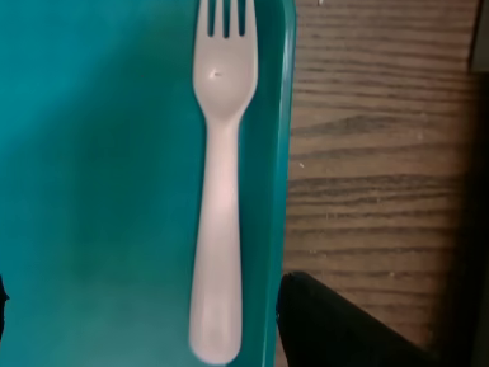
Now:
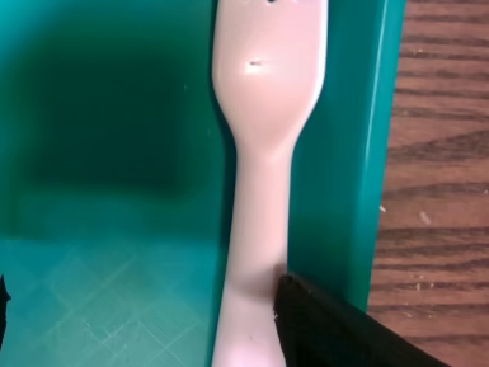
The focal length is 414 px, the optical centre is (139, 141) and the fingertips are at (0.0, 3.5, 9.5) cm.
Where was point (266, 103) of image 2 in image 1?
[223, 94]
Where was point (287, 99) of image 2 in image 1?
[236, 92]
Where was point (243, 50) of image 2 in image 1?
[209, 66]
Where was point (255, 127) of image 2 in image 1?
[217, 109]
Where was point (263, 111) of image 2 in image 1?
[222, 99]
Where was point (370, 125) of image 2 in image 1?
[280, 109]
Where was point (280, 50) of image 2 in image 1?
[231, 65]
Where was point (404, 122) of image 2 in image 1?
[311, 110]
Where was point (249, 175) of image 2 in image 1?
[213, 138]
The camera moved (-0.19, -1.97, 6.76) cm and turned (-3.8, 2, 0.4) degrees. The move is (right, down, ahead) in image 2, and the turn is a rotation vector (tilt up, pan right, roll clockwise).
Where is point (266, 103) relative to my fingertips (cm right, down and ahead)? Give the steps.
Match in image 1: (223, 94)
Lens distortion: small
Corrected for the turn = (223, 94) rotated by (3.8, -2, -0.4) degrees = (208, 66)
Disparity in x = 208 - 266 = -58 px
Pixels from centre = 208 - 139 = 69 px
Depth = (focal length * move right - pixels from centre * move ahead) / disparity = (414 * (-0.19) - 69 * 6.76) / (-58) = (-78.66 - 466.44) / (-58) = -545.1 / (-58) = 9.4 cm
Right of the camera = (x - centre x) * depth / focal length = (266 - 139) * 9.4 / 414 = 2.9 cm
Down from the camera = (y - centre y) * depth / focal length = (103 - 141) * 9.4 / 414 = -0.9 cm
From the fingertips = (right, down, depth) - fingertips = (2.9, -0.9, 9.4) - (0.0, 3.5, 9.5) = (2.9, -4.4, -0.1) cm
Is that point where the fingertips would close? no
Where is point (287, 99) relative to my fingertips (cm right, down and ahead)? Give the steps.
Match in image 1: (236, 92)
Lens distortion: small
Corrected for the turn = (236, 92) rotated by (3.8, -2, -0.4) degrees = (221, 64)
Disparity in x = 221 - 287 = -66 px
Pixels from centre = 221 - 139 = 82 px
Depth = (focal length * move right - pixels from centre * move ahead) / disparity = (414 * (-0.19) - 82 * 6.76) / (-66) = (-78.66 - 554.32) / (-66) = -632.98 / (-66) = 9.6 cm
Right of the camera = (x - centre x) * depth / focal length = (287 - 139) * 9.6 / 414 = 3.4 cm
Down from the camera = (y - centre y) * depth / focal length = (99 - 141) * 9.6 / 414 = -1.0 cm
From the fingertips = (right, down, depth) - fingertips = (3.4, -1.0, 9.6) - (0.0, 3.5, 9.5) = (3.4, -4.5, 0.1) cm
Is that point where the fingertips would close? no
